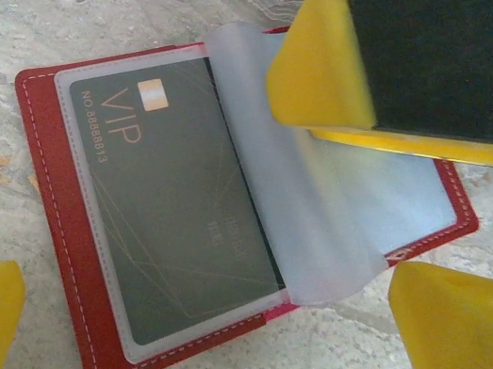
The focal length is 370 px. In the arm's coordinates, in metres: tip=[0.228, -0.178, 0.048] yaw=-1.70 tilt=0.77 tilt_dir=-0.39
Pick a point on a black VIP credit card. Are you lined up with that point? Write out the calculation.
Black VIP credit card: pixel (192, 260)
Going straight down, the gripper lands at: (184, 276)
Error right in the picture ≈ 0.002 m
Error up in the picture ≈ 0.005 m
Picture right, in the arm's axes = (cos(yaw), sin(yaw)) = (cos(-1.70), sin(-1.70)) = (-0.129, -0.992)
Picture up, in the arm's axes = (-sin(yaw), cos(yaw)) = (0.992, -0.129)
Move = error right × picture right + error up × picture up = 0.002 × (-0.129, -0.992) + 0.005 × (0.992, -0.129) = (0.005, -0.003) m
Goal = tip + move = (0.228, -0.178) + (0.005, -0.003) = (0.233, -0.181) m
Length of the move = √(0.005² + (-0.003)²) = 0.006 m
Lined up (within 0.02 m)? 0.006 < 0.02, so yes
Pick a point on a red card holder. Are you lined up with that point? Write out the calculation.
Red card holder: pixel (96, 331)
Going straight down, the gripper lands at: (184, 276)
Error right in the picture ≈ -0.027 m
Error up in the picture ≈ -0.017 m
Picture right, in the arm's axes = (cos(yaw), sin(yaw)) = (cos(-1.70), sin(-1.70)) = (-0.129, -0.992)
Picture up, in the arm's axes = (-sin(yaw), cos(yaw)) = (0.992, -0.129)
Move = error right × picture right + error up × picture up = -0.027 × (-0.129, -0.992) + (-0.017) × (0.992, -0.129) = (-0.013, 0.029) m
Goal = tip + move = (0.228, -0.178) + (-0.013, 0.029) = (0.215, -0.149) m
Length of the move = √((-0.013)² + 0.029²) = 0.032 m
Lined up (within 0.02 m)? 0.032 ≥ 0.02, so no
